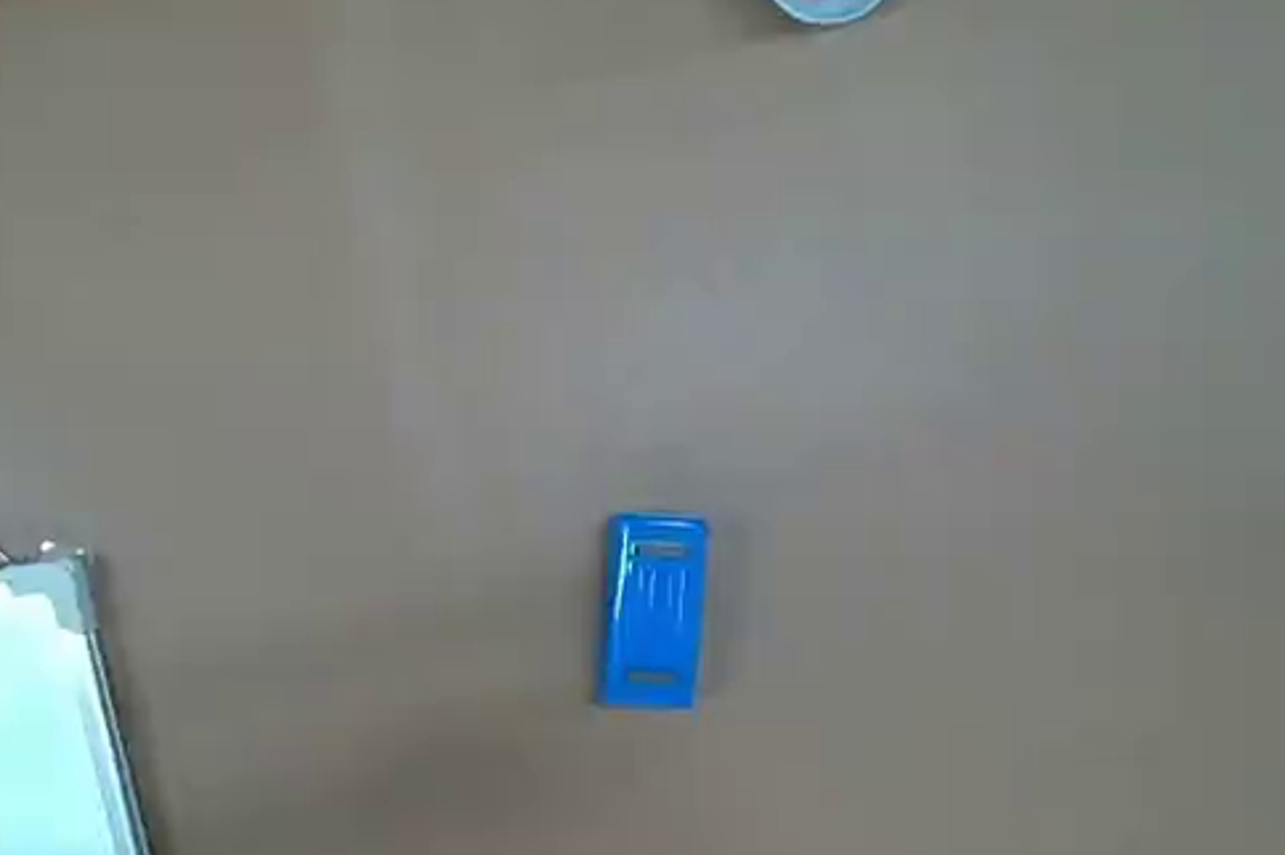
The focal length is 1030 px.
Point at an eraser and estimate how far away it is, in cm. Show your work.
Pixel: (651, 609)
Edge pixels: (647, 707), (660, 513)
Apparent size = √((660 - 647)² + (707 - 513)²) = 194 px
Real size ≈ 10.8 cm
Distance from the camera = focal length × real size / apparent size = 1030 × 10.8 / 194 = 57.3 cm
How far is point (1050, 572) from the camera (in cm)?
60.0
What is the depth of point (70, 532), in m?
0.608
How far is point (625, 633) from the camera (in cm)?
56.9
